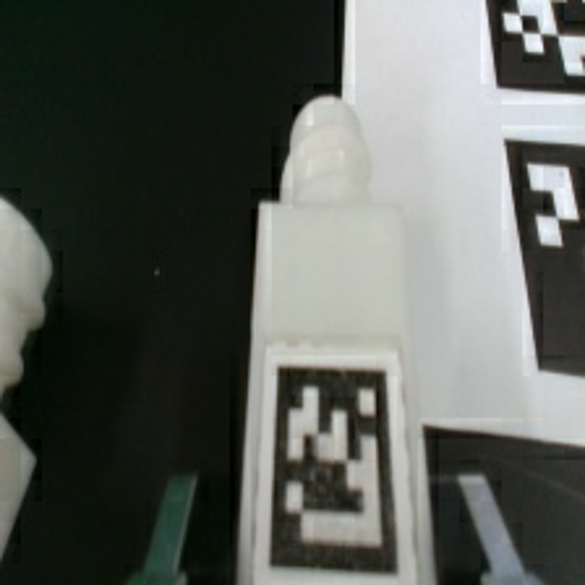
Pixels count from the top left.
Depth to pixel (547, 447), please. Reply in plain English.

Along the camera's viewing axis, pixel (547, 447) is 0.101 metres out.

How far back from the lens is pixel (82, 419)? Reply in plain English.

The range from the camera to pixel (82, 419) is 0.109 metres.

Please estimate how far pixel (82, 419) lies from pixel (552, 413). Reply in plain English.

From pixel (82, 419) to pixel (552, 413) it is 0.120 metres.

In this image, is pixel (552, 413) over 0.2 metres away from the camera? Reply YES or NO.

NO

